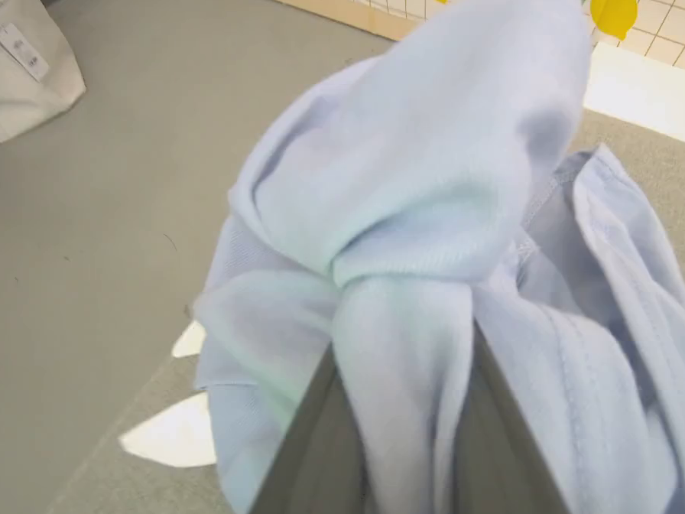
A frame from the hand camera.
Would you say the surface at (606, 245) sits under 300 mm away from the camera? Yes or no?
Yes

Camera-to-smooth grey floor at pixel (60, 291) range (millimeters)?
It's roughly 738 mm from the lens.

